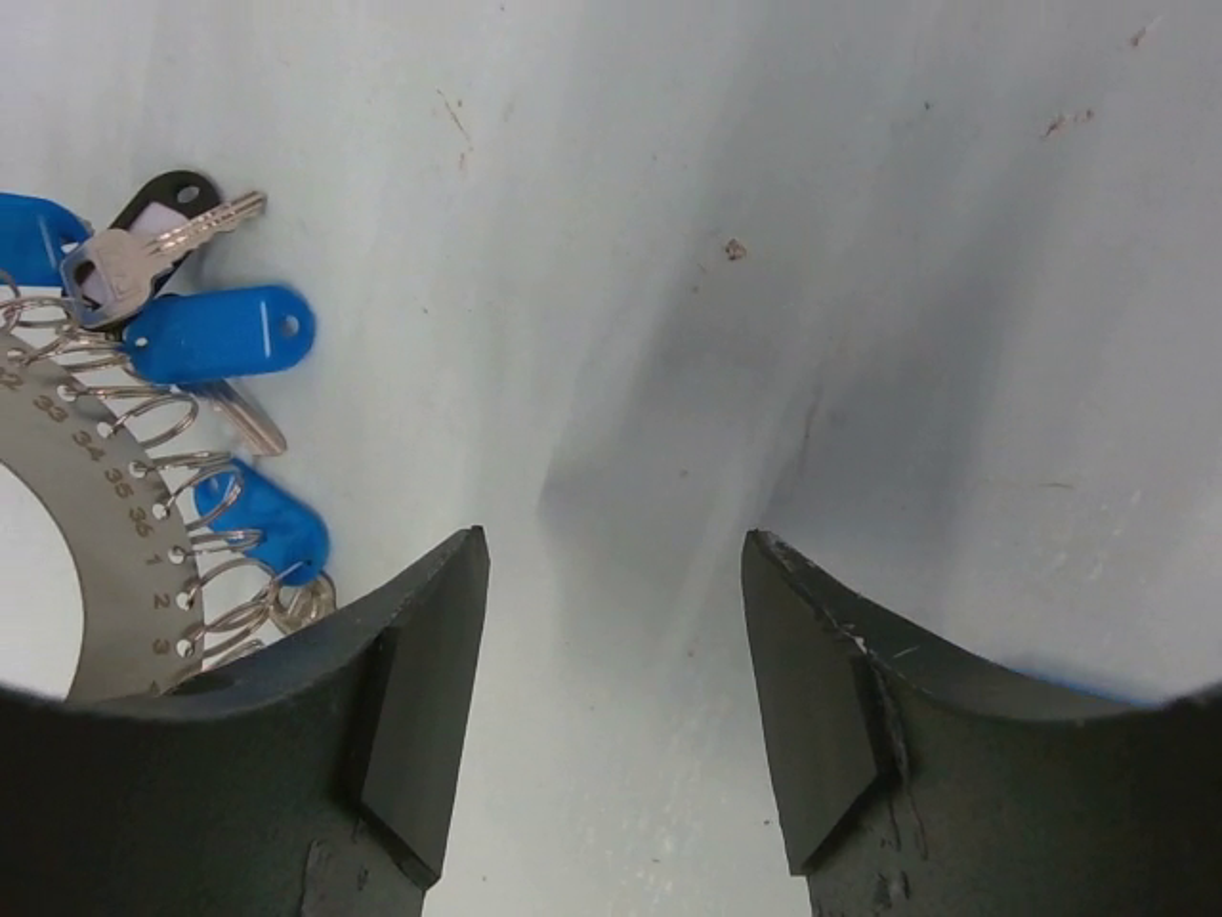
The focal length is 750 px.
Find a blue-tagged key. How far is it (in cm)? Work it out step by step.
Position in the image: (197, 339)
Endpoints: (124, 346), (314, 325)
Apparent span = √((314 - 124)² + (346 - 325)²) = 191 px
Real span ≈ 4.6 cm
Distance from the camera = focal length · real span / apparent span = 750 · 4.6 / 191 = 18.1 cm
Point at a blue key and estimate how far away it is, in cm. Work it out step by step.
Position in the image: (35, 228)
Endpoints: (42, 284), (46, 199)
Apparent span = √((46 - 42)² + (284 - 199)²) = 85 px
Real span ≈ 2.1 cm
Distance from the camera = focal length · real span / apparent span = 750 · 2.1 / 85 = 18.5 cm
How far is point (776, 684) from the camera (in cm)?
11.7
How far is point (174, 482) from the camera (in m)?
0.225
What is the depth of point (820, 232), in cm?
14.6
